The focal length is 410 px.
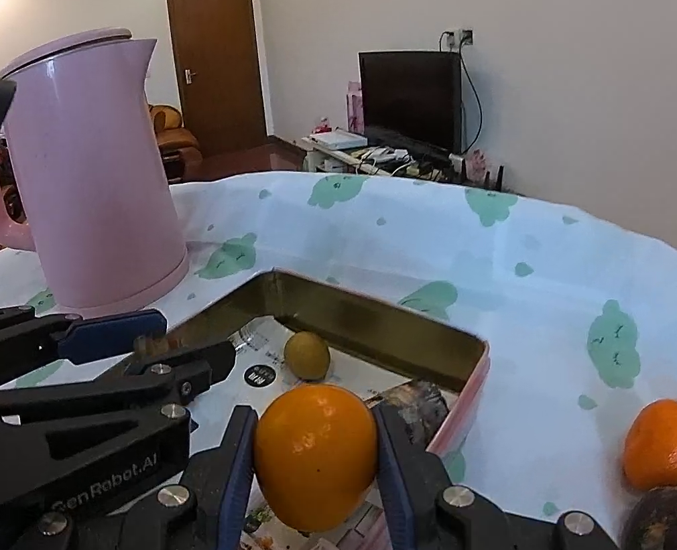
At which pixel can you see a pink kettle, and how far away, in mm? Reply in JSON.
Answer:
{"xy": [92, 172], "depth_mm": 260}

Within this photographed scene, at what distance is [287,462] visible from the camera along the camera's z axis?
94mm

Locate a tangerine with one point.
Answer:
(662, 443)

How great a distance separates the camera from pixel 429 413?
16.5 centimetres

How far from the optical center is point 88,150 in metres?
0.252

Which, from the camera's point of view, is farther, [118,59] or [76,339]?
[118,59]

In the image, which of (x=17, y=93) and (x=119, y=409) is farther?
(x=17, y=93)

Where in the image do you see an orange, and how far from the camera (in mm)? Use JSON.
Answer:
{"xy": [315, 467], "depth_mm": 93}

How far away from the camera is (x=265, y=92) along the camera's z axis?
13.370ft

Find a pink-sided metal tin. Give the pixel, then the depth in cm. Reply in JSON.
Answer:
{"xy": [468, 386], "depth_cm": 16.3}

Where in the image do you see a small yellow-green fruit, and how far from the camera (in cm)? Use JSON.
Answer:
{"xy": [307, 356], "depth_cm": 22.4}

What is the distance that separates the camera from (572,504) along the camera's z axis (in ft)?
0.492

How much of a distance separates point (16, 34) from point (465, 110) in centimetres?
424.0

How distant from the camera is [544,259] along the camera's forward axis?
0.918 ft

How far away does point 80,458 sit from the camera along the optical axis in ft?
0.228

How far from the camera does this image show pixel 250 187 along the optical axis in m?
0.390

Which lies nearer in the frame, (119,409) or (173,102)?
(119,409)

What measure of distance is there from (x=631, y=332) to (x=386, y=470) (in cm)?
24.8

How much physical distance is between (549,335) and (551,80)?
1349 mm

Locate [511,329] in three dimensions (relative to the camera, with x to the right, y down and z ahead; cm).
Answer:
(11.9, 3.5, 26.4)

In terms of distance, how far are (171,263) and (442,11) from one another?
1.821 meters

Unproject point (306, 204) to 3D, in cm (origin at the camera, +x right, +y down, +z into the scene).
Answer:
(-2.8, -6.2, 36.0)
